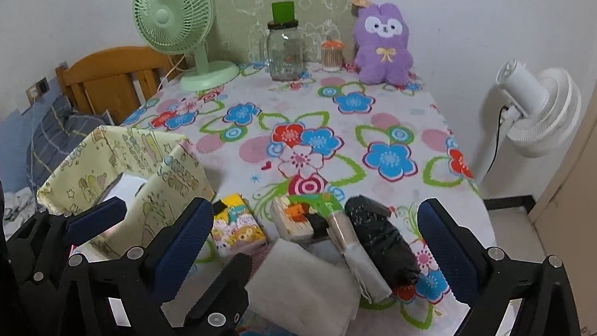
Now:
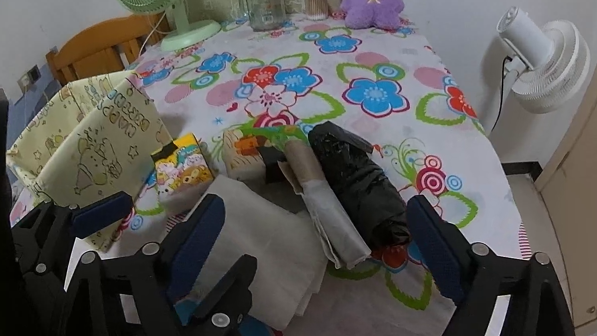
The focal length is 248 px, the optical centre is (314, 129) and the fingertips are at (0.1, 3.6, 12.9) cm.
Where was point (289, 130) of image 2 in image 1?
[325, 197]
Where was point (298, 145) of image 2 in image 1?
[341, 217]
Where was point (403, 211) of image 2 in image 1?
[414, 261]
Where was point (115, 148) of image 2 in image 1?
[172, 207]
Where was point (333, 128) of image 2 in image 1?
[364, 201]
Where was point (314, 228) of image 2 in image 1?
[353, 277]
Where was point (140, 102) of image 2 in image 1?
[191, 165]
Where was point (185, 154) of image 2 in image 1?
[236, 213]
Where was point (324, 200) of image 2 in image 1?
[360, 257]
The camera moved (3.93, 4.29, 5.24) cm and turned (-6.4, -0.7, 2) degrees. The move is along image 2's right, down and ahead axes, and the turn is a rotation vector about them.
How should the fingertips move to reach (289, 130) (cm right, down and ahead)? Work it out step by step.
Match in image 1: (325, 197)
Lens distortion: small
With the camera's turn undone = (325, 197) rotated by (6.4, 0.7, -2) degrees = (330, 168)
Shift in x = 330 - 289 = 41 px
Pixels from centre = 330 - 314 = 16 px
Depth = (focal length * move right - pixels from centre * move ahead) / shift = (248 * 3.93 - 16 * 5.24) / 41 = (974.64 - 83.84) / 41 = 890.8 / 41 = 21.7 cm
Right of the camera = (x - centre x) * depth / focal length = (289 - 314) * 21.7 / 248 = -2.2 cm
Down from the camera = (y - centre y) * depth / focal length = (130 - 129) * 21.7 / 248 = 0.1 cm
Offset = (right, down, depth) - fingertips = (-2.2, 0.1, 21.7) - (0.1, 3.6, 12.9) = (-2.3, -3.5, 8.8) cm
Between the fingers? no
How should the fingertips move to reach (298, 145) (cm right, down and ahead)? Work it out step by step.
Match in image 1: (341, 217)
Lens distortion: small
With the camera's turn undone = (341, 217) rotated by (6.4, 0.7, -2) degrees = (346, 186)
Shift in x = 346 - 298 = 48 px
Pixels from centre = 346 - 314 = 32 px
Depth = (focal length * move right - pixels from centre * move ahead) / shift = (248 * 3.93 - 32 * 5.24) / 48 = (974.64 - 167.68) / 48 = 806.96 / 48 = 16.8 cm
Right of the camera = (x - centre x) * depth / focal length = (298 - 314) * 16.8 / 248 = -1.1 cm
Down from the camera = (y - centre y) * depth / focal length = (145 - 129) * 16.8 / 248 = 1.1 cm
Offset = (right, down, depth) - fingertips = (-1.1, 1.1, 16.8) - (0.1, 3.6, 12.9) = (-1.2, -2.5, 3.9) cm
Between the fingers? no
